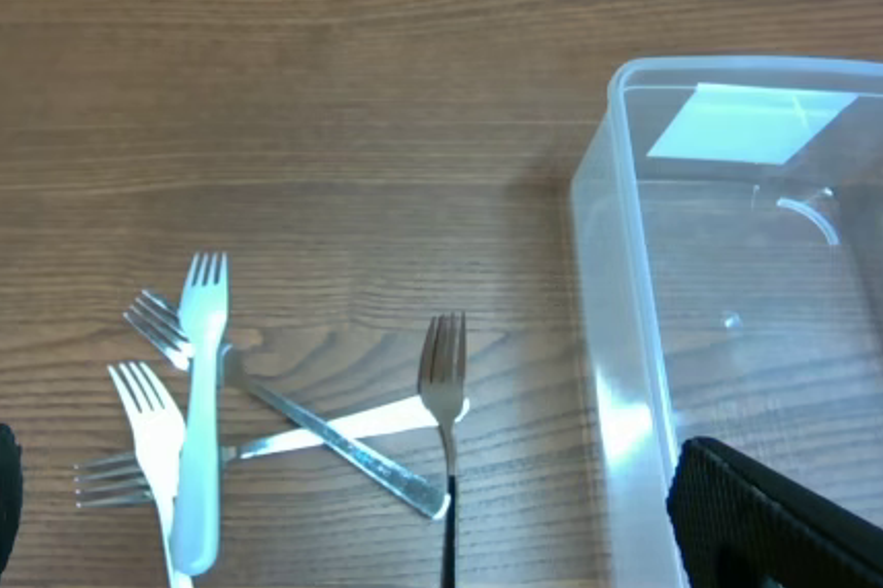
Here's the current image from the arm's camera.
<question>Take the metal fork at <441, 375> as the reference point: in the frame, is the dark handle at <451, 521> up or down from it?</question>
<answer>down</answer>
<question>Should the robot move its gripper left or right to line up with the dark handle at <451, 521>?</question>
<answer>right</answer>
<question>Is the claw right of the metal fork at <441, 375>? Return a boolean.</question>
<answer>false</answer>
<question>Assess: does a 4 inches forward motion of the gripper leave the fingertips short of the dark handle at <451, 521>? Return a boolean.</question>
<answer>true</answer>
